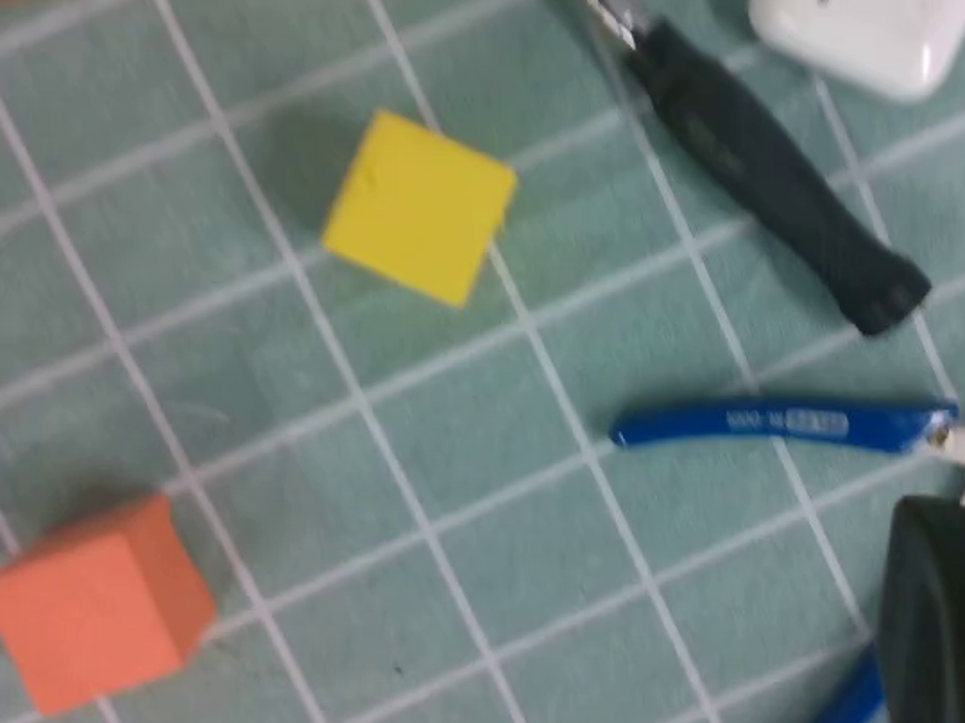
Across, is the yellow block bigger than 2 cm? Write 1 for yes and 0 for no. 1
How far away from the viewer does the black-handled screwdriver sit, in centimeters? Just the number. 27
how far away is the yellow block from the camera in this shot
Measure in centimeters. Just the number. 24
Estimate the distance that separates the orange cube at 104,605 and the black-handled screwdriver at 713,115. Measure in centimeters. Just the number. 18
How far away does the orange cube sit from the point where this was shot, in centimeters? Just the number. 25
